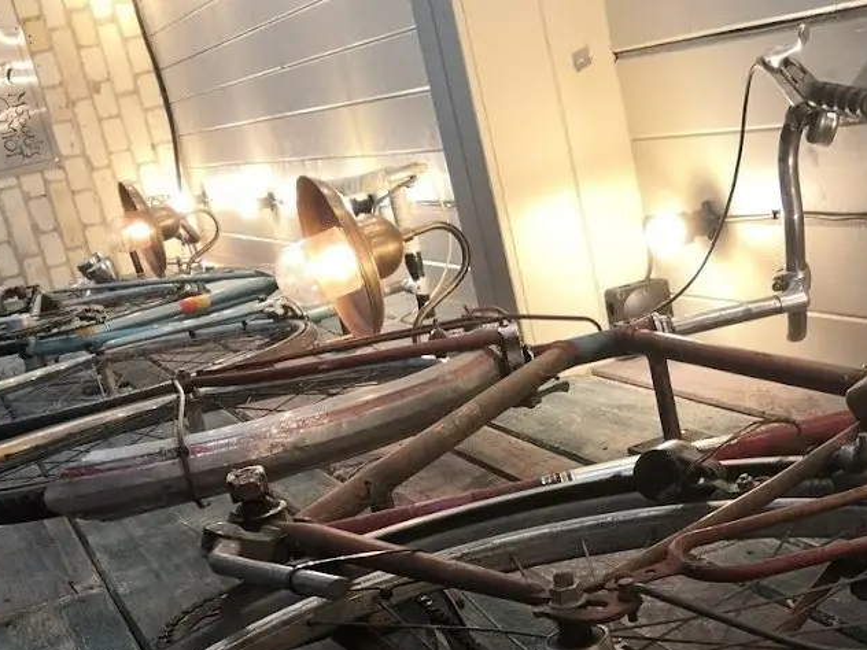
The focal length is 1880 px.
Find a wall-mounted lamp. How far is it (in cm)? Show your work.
Position in the image: (339, 257)
Edges: (302, 176), (375, 332)
Apparent size = √((375 − 302)² + (332 − 176)²) = 172 px
Physical size ≈ 22.2 cm
Depth = focal length × physical size ÷ apparent size = 1880 × 22.2 ÷ 172 = 242.7 cm
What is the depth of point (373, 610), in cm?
152.9
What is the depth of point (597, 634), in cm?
126.4
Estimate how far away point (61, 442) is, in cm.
229.0
